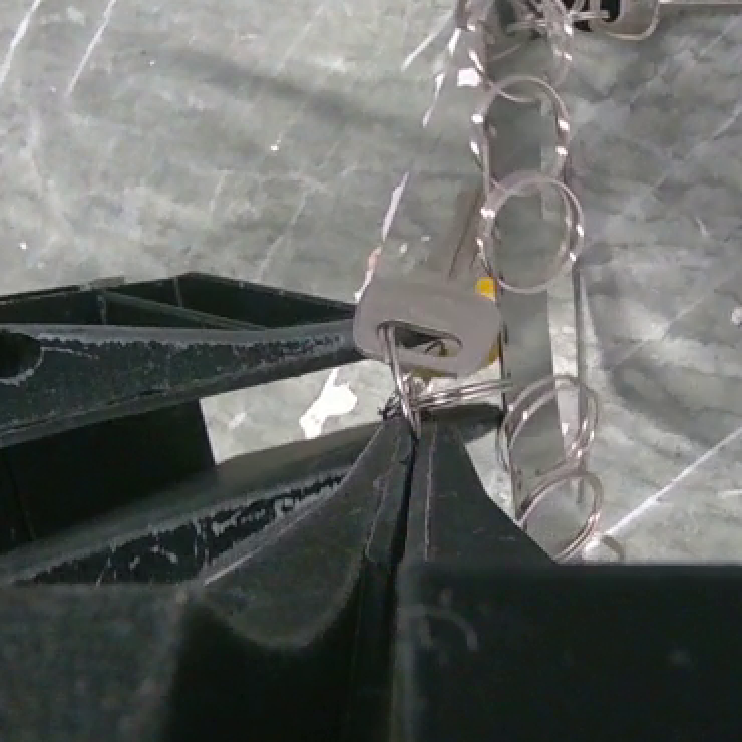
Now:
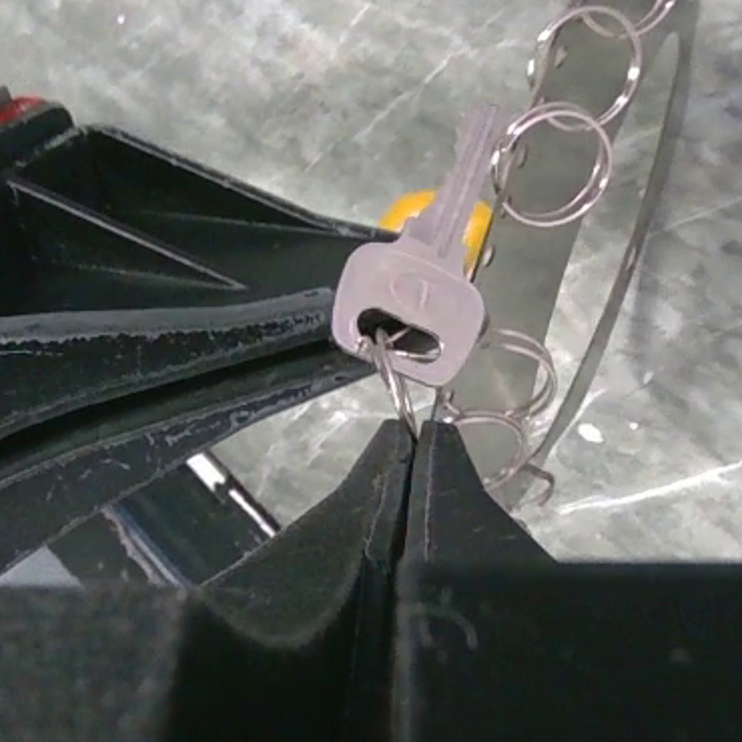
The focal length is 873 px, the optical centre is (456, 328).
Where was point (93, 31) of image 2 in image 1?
[3, 262]
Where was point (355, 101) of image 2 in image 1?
[238, 257]
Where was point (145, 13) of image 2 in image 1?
[42, 233]
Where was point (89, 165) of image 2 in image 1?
moved
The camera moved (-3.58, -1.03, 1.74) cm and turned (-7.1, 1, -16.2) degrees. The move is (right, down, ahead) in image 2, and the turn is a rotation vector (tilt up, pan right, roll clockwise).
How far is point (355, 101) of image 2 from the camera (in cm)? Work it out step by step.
Same point in image 1: (238, 257)
Lens distortion: small
Without the rotation = (238, 257) rotated by (7.1, -1, 16.2) degrees = (262, 85)
Disparity in x = 262 - 355 = -93 px
Pixels from centre = 262 - 456 = -194 px
Depth = (focal length * move right - pixels from centre * move ahead) / disparity = (873 * (-3.58) - (-194) * 1.74) / (-93) = (-3125.34 - (-337.56)) / (-93) = -2787.78 / (-93) = 30.0 cm
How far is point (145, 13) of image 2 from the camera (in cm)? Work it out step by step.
Same point in image 1: (42, 233)
Lens distortion: small
Without the rotation = (42, 233) rotated by (7.1, -1, 16.2) degrees = (71, 2)
Disparity in x = 71 - 145 = -74 px
Pixels from centre = 71 - 456 = -385 px
Depth = (focal length * move right - pixels from centre * move ahead) / disparity = (873 * (-3.58) - (-385) * 1.74) / (-74) = (-3125.34 - (-669.9)) / (-74) = -2455.44 / (-74) = 33.2 cm
